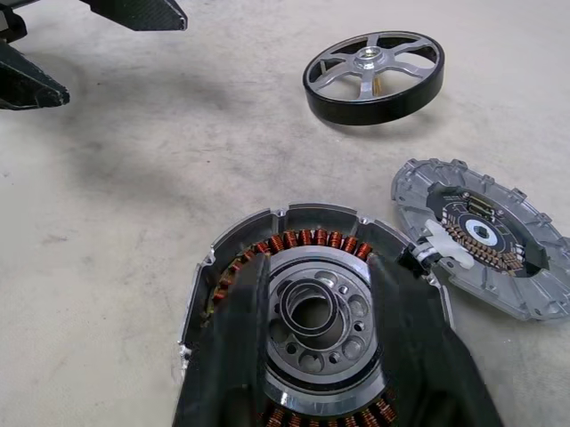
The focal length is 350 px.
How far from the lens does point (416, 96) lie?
18.5 centimetres

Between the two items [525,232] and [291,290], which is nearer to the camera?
[291,290]

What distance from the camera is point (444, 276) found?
156 millimetres

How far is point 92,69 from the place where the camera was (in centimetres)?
23.9

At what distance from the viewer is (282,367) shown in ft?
0.357

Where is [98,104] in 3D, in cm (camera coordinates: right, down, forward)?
(-11.5, -6.9, 21.7)

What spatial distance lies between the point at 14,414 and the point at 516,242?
0.210 meters

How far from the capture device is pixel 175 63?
24.7 centimetres

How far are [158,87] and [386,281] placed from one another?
0.206 metres

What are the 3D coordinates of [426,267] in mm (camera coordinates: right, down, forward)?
(53, 20, 127)

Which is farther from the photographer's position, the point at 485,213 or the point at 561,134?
the point at 561,134

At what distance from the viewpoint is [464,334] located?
14.2 centimetres

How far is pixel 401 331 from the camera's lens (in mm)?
72

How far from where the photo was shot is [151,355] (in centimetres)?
13.2

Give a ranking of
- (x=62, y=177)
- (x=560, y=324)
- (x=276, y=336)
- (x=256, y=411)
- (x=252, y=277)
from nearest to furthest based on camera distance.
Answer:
1. (x=256, y=411)
2. (x=252, y=277)
3. (x=276, y=336)
4. (x=560, y=324)
5. (x=62, y=177)

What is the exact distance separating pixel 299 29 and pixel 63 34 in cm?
18.4

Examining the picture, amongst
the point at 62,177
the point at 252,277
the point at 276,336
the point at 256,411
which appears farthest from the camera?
the point at 62,177

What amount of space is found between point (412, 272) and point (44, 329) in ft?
0.479

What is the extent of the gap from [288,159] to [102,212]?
0.099 meters

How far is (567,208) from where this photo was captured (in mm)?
182

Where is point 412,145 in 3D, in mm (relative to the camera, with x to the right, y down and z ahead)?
(78, -41, 206)

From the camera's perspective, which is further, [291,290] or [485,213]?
[485,213]

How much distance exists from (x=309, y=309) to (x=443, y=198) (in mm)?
87
